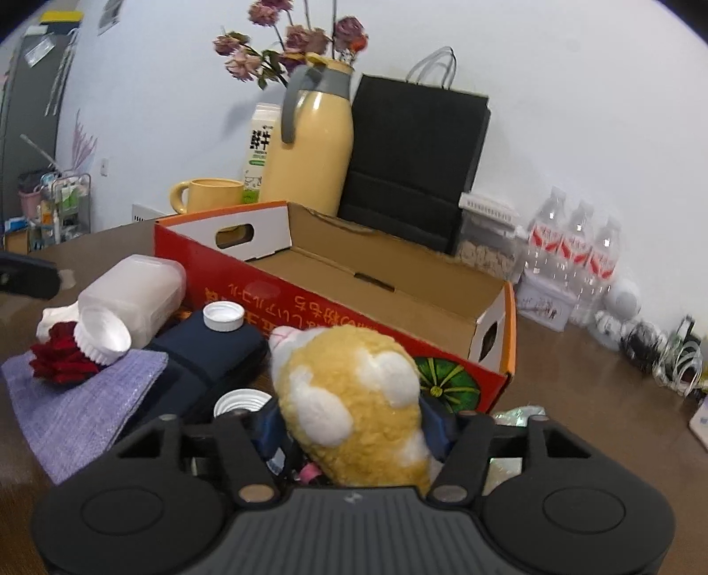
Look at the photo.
Operator: Estimate depth: the spot at (476, 388).
1. 7.2 inches
2. 4.2 inches
Robot: 1.
Operator: camera to the spot at (329, 241) distance pls
1. 8.1 inches
2. 17.4 inches
Robot: 2.
Operator: What's the camera depth reading for the spot at (586, 224)?
1. 10.6 inches
2. 19.0 inches
Robot: 2.
